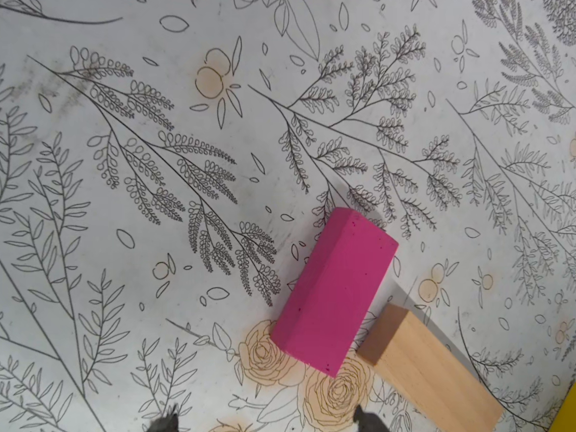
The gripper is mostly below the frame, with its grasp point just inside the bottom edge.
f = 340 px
- fingertip move to the magenta block located at (335, 293) (millimetres): right: 31, up: 5 and forward: 52
